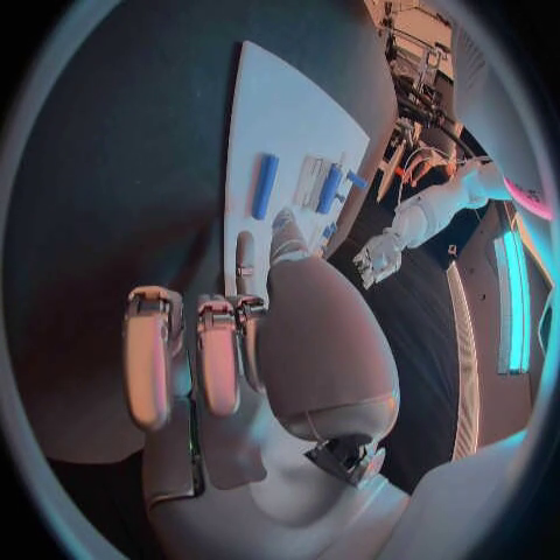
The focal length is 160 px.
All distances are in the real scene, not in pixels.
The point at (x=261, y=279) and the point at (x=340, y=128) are 23 cm apart.
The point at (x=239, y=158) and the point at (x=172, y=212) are 6 cm apart.
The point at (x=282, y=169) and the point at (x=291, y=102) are 6 cm apart.
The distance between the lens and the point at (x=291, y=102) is 11 cm.
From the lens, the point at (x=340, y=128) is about 18 cm away.
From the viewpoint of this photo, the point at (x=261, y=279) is 26 cm away.
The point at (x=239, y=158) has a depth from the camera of 11 cm.
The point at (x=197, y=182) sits 10 cm from the camera.
